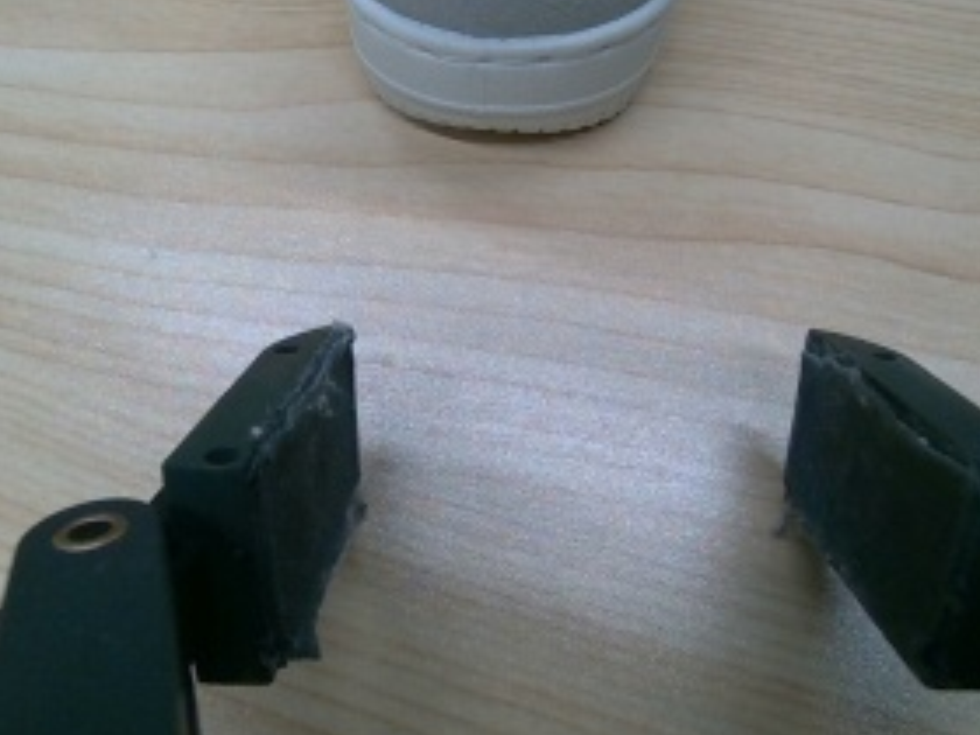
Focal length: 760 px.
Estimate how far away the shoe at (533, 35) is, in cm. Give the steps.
True size ~ 5.1 cm
Edge pixels: (355, 35), (659, 35)
Size in the image = 659 - 355 = 304 px
Distance from the camera = focal length * true size / size in the image = 760 * 5.1 / 304 = 12.7 cm
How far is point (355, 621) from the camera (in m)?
0.098
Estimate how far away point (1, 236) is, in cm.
12.7
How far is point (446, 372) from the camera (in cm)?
11.5
